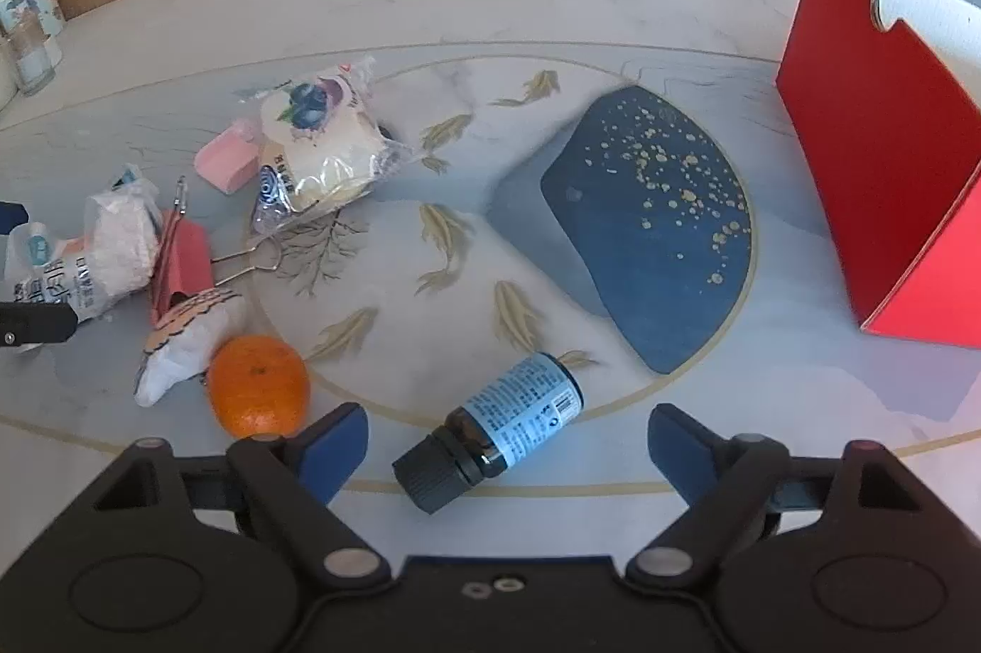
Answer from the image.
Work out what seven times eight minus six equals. Fifty
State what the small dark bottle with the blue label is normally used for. Holding liquid
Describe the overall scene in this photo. A black gripper with two jaws reaches over a pale, decorated tabletop. Several small items lie on the left and in the middle, including packaged goods, a round fruit and a small bottle. A red box stands on the right.
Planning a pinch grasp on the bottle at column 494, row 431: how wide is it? Just about 2.4 cm.
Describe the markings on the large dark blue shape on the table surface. It is scattered with gold-coloured spots of various sizes.
